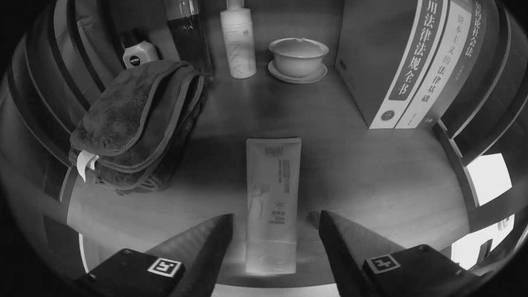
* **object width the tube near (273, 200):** 4.1 centimeters
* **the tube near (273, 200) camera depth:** 15.2 centimeters
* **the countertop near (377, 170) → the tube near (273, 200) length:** 11.6 centimeters
